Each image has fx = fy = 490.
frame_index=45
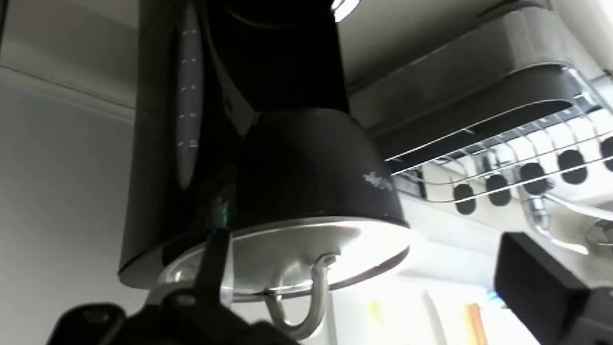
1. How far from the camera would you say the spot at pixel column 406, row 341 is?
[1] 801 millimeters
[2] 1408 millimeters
1
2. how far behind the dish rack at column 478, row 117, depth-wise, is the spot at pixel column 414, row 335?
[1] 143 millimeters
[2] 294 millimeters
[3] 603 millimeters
2
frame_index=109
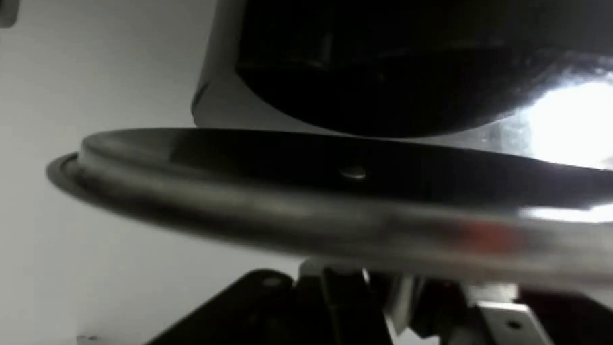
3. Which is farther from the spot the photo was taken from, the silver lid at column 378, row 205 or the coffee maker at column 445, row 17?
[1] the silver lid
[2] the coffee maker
2
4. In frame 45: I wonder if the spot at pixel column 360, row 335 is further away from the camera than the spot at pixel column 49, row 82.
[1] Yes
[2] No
1
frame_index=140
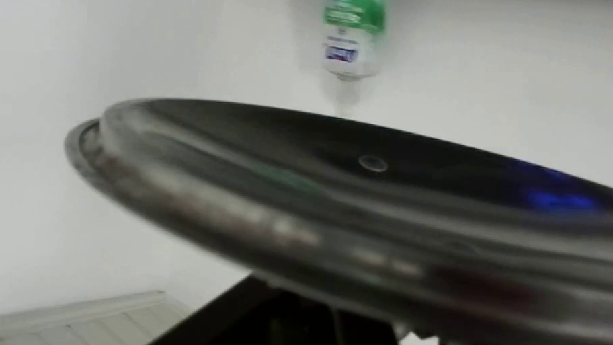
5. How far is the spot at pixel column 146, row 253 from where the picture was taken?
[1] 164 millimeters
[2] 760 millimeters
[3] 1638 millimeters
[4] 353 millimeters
2
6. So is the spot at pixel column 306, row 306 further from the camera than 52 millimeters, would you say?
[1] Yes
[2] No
1
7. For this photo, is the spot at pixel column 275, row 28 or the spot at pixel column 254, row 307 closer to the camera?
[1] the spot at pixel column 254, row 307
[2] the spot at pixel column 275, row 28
1
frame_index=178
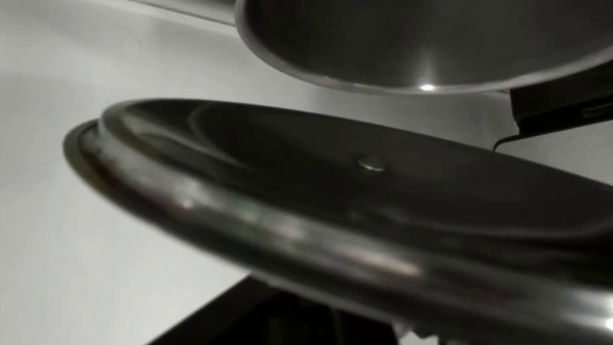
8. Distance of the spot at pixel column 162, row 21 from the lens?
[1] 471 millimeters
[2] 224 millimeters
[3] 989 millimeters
1
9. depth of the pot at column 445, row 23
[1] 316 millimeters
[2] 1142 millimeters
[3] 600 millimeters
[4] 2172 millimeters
1
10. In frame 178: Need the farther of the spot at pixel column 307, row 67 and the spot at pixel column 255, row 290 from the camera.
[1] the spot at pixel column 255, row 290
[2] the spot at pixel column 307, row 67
2
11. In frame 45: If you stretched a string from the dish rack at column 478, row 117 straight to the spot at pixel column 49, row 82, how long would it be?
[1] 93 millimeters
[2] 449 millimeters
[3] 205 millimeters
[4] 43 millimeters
2
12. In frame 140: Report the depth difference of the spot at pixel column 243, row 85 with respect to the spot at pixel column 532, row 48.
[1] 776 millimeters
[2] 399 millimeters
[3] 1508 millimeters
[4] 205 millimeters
4
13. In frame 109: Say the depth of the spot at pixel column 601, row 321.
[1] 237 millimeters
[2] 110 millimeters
2
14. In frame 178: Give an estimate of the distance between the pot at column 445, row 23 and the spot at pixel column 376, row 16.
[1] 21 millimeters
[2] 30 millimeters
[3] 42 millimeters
3
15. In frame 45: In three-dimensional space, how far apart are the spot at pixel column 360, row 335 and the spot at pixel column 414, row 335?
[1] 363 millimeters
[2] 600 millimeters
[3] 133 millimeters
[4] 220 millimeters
3
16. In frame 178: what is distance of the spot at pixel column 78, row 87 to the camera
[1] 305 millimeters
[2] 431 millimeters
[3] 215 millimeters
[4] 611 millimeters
2
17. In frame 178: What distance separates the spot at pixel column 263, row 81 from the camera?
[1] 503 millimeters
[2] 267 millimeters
1
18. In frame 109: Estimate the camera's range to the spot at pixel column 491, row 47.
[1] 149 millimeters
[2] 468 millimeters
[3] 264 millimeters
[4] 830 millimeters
1
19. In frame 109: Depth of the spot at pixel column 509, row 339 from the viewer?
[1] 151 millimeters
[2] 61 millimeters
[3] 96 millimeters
3
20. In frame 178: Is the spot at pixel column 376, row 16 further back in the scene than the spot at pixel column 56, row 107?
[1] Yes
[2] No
2
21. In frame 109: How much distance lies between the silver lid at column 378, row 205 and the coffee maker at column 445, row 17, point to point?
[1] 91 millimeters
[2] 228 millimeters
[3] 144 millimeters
1
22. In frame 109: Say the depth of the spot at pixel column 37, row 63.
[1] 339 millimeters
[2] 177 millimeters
1
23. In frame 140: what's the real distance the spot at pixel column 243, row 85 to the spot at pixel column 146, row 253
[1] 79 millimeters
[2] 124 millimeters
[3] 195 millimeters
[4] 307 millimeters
4
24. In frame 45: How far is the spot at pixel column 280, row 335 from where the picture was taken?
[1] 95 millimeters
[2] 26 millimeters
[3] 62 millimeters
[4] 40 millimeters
1
